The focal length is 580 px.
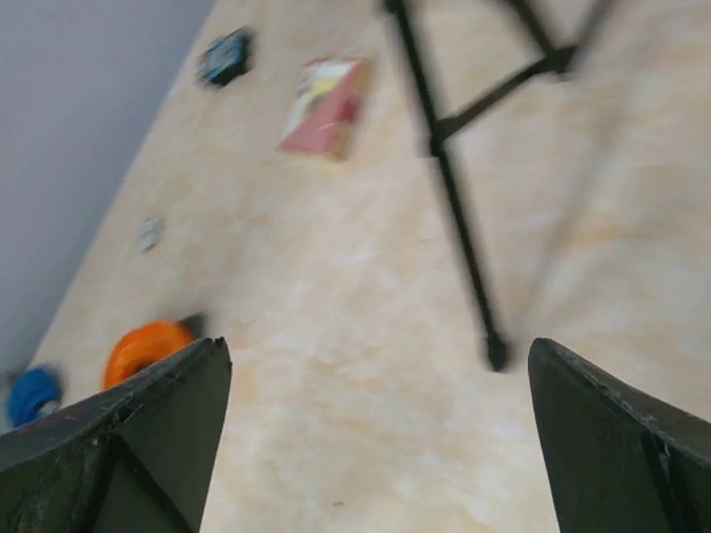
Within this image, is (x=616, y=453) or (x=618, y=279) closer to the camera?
(x=616, y=453)

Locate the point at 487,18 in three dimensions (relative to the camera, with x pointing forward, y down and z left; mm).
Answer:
(455, -198, -105)

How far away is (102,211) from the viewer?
0.798 meters

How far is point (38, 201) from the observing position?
0.742m

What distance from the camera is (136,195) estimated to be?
2.331 feet

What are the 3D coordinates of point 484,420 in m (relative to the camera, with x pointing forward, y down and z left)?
(0.371, 0.100, -0.084)

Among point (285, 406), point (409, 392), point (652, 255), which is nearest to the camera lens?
point (652, 255)

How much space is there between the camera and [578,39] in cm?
40.0

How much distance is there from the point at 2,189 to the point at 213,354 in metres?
0.702

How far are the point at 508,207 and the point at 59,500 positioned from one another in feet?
1.188

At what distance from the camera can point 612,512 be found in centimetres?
9.2

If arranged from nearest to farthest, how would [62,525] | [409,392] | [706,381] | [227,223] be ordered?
[62,525] → [706,381] → [409,392] → [227,223]

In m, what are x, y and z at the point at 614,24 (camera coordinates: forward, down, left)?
(0.385, -0.166, -0.178)

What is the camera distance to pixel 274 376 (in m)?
0.495

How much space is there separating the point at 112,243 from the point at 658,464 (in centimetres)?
72.3

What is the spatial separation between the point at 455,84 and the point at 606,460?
404mm

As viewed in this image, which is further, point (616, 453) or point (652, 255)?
point (652, 255)

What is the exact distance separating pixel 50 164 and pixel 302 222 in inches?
15.69

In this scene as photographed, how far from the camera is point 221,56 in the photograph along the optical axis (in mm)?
640

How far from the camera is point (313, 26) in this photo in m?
0.588

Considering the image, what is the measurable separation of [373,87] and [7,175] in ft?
1.557

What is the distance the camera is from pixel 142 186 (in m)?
0.709

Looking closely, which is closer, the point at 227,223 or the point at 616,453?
the point at 616,453
